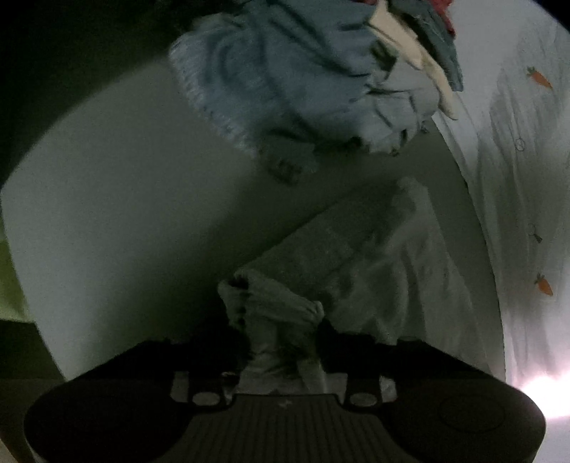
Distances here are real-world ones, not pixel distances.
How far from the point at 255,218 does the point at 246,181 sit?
0.03m

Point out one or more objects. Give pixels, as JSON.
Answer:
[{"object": "white carrot-print sheet", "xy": [527, 178]}]

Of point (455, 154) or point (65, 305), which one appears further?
point (455, 154)

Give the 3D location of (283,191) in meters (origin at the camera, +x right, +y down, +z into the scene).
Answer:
(-0.001, -0.049, 0.217)

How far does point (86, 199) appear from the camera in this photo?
5.41 inches

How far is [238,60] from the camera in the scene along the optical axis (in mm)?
179

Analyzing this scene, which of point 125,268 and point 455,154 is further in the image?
point 455,154

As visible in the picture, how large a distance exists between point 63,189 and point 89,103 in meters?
0.07

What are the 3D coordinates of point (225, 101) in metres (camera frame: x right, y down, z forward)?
(-0.047, -0.118, 0.183)

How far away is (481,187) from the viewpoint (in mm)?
465

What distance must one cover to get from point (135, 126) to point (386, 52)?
0.25 m

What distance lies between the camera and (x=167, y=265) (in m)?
0.16

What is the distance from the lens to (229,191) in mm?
192

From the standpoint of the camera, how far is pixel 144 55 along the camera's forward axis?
0.17m

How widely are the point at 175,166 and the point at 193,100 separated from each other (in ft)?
0.20

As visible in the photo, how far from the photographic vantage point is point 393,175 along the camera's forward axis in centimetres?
31.4

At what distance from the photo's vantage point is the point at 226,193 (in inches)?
7.50

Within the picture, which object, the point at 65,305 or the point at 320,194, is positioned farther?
the point at 320,194
